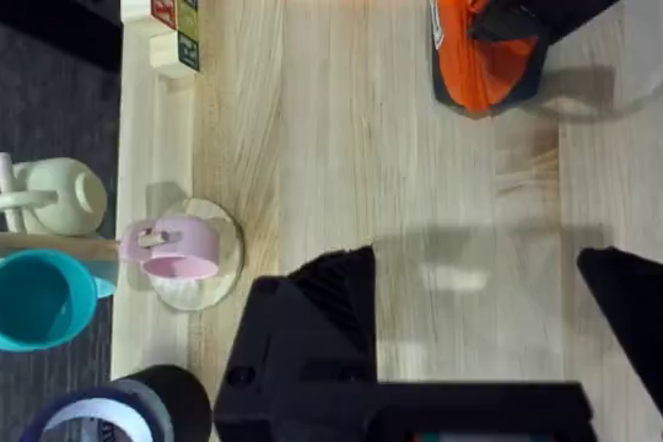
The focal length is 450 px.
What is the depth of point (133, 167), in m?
0.438
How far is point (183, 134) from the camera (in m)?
0.423
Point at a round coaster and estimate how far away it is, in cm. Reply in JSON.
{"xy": [188, 295], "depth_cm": 40.2}
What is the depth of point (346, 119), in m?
0.378
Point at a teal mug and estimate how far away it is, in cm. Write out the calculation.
Pixel: (43, 292)
Edge pixels: (49, 251), (49, 346)
Size in the image = 346 − 251 = 95 px
Real size ≈ 5.5 cm
Depth = focal length × real size ÷ size in the image = 450 × 5.5 ÷ 95 = 26.1 cm
